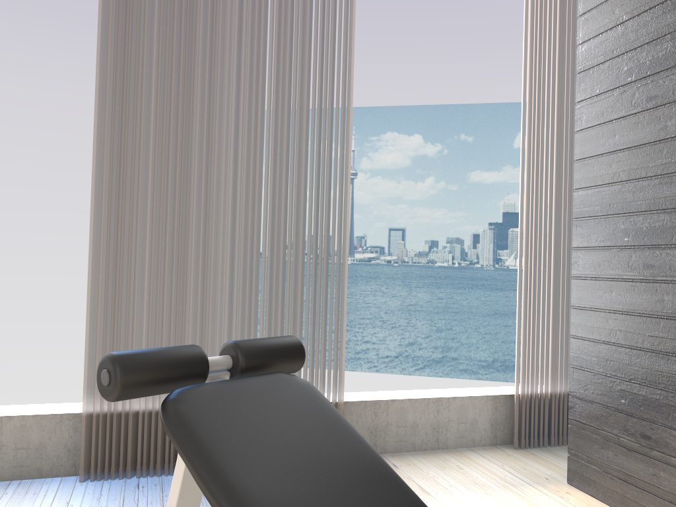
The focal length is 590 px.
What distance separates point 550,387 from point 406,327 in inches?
1142

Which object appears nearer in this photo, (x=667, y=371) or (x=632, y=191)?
(x=667, y=371)

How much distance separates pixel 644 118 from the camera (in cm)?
218

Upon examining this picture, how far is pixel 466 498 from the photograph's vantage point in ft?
7.61

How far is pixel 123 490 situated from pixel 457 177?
30390mm

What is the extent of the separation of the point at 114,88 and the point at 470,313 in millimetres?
29960

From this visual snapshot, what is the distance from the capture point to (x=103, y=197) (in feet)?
7.85

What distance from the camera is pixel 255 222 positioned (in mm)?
2582

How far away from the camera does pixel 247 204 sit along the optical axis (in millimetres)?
2610

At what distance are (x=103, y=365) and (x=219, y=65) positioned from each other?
6.12 feet

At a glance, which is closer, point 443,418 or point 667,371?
point 667,371

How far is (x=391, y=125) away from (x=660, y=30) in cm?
3079

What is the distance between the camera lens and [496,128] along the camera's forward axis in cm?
3102

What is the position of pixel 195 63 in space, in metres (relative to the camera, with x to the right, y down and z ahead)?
(-0.62, -0.82, 2.53)

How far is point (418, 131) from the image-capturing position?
3190cm

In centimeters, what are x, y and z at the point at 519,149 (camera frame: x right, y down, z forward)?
(951, -546, 3073)

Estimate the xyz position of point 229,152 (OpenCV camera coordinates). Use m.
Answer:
(-0.48, -0.45, 2.60)

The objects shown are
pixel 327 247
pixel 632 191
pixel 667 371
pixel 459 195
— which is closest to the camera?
pixel 667 371

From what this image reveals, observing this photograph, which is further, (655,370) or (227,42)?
(227,42)

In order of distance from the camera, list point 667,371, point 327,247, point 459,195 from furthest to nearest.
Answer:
point 459,195 → point 327,247 → point 667,371

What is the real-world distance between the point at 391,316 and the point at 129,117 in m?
30.0

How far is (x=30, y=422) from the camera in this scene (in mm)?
2377

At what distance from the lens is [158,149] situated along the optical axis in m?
2.47
